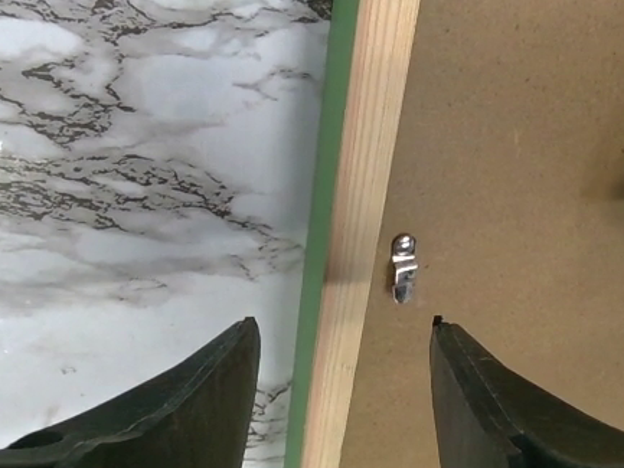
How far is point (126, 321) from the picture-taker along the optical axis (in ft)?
0.566

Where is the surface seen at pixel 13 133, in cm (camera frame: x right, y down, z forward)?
(-6.9, -2.3, 14.0)

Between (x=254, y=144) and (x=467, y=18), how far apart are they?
2.54 inches

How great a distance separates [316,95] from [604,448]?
0.381ft

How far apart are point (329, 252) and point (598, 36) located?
0.098 m

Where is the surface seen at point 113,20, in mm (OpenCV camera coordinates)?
(-44, -48, 134)

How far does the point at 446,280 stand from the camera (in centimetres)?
18.4

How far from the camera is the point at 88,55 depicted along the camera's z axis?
0.136 metres

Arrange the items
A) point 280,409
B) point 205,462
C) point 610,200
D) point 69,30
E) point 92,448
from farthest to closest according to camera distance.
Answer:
point 280,409, point 610,200, point 69,30, point 205,462, point 92,448

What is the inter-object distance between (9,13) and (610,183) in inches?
6.89

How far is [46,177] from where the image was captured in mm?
147

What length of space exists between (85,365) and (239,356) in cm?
7.8

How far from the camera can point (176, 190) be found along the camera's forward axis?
0.157m

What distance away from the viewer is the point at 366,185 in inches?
5.88

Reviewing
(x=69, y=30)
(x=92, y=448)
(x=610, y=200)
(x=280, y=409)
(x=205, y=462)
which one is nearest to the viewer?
(x=92, y=448)

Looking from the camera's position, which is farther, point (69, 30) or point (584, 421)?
point (69, 30)

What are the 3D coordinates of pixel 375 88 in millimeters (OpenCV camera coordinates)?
(16, -35, 137)

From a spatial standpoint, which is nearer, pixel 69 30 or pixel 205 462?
pixel 205 462

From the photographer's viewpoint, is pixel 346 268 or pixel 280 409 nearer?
pixel 346 268

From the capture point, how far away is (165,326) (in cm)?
17.7

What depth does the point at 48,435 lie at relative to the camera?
0.079 m

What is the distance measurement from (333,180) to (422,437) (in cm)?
12.9

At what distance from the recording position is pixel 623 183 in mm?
183
